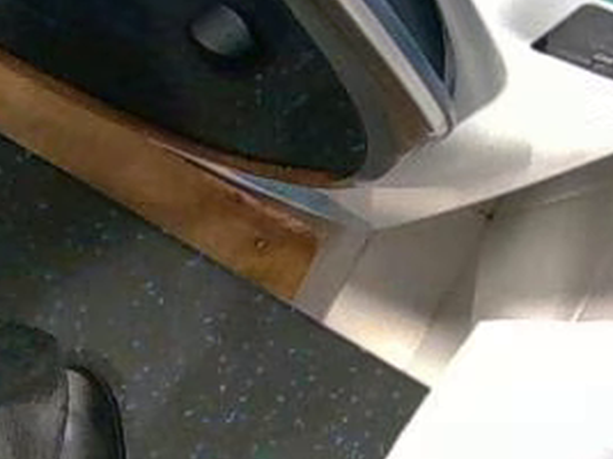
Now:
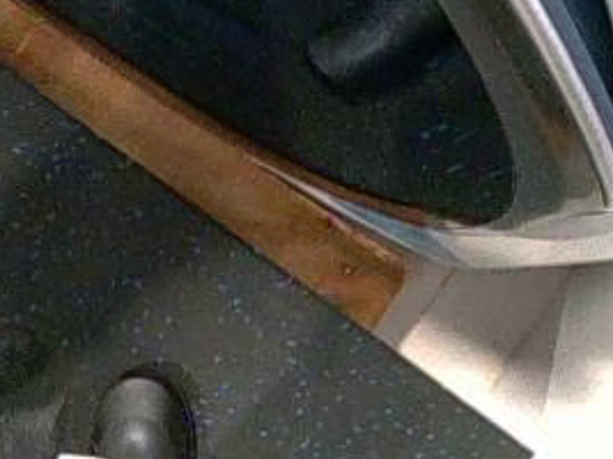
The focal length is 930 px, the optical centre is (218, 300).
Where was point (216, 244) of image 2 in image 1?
[124, 228]
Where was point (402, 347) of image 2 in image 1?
[324, 315]
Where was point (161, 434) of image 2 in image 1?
[85, 423]
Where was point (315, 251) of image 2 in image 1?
[226, 227]
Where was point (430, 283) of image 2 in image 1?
[348, 250]
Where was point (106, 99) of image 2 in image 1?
[2, 95]
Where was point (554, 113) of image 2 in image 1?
[348, 34]
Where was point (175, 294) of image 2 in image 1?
[87, 283]
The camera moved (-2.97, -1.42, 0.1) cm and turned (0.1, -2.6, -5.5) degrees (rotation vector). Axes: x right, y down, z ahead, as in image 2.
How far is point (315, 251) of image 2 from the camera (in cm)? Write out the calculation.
In image 1: (226, 227)
Lens distortion: small
With the camera's turn undone = (226, 227) rotated by (-0.1, 2.6, 5.5) degrees = (275, 232)
Parallax in x = 275 - 315 = -40 px
Pixels from centre = 275 - 218 = 57 px
Depth = (focal length * move right - pixels from centre * move ahead) / parallax = (930 * (-2.97) - 57 * 0.1) / (-40) = (-2762.1 - 5.7) / (-40) = -2767.8 / (-40) = 69.2 cm
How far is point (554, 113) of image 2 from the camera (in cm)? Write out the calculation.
In image 1: (348, 34)
Lens distortion: small
With the camera's turn undone = (348, 34) rotated by (-0.1, 2.6, 5.5) degrees = (416, 49)
Parallax in x = 416 - 554 = -138 px
Pixels from centre = 416 - 218 = 198 px
Depth = (focal length * move right - pixels from centre * move ahead) / parallax = (930 * (-2.97) - 198 * 0.1) / (-138) = (-2762.1 - 19.8) / (-138) = -2781.9 / (-138) = 20.2 cm
